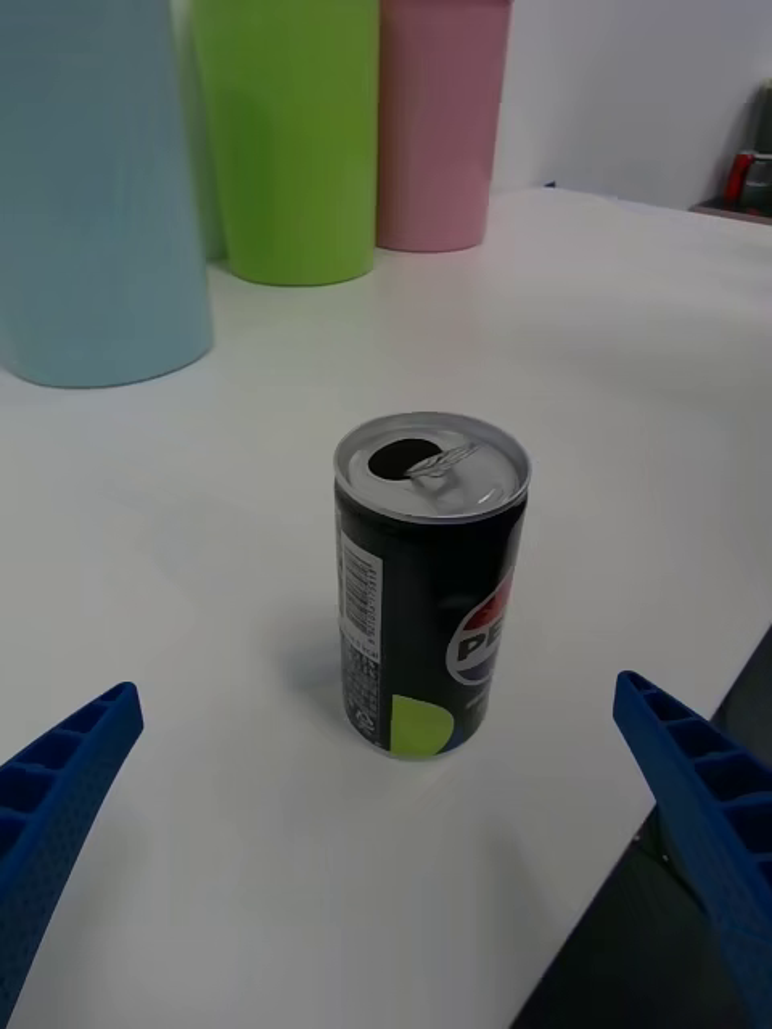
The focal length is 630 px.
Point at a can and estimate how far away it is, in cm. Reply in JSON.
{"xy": [428, 610], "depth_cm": 16.9}
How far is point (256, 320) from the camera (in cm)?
52.8
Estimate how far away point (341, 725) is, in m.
0.222
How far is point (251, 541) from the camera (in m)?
0.300
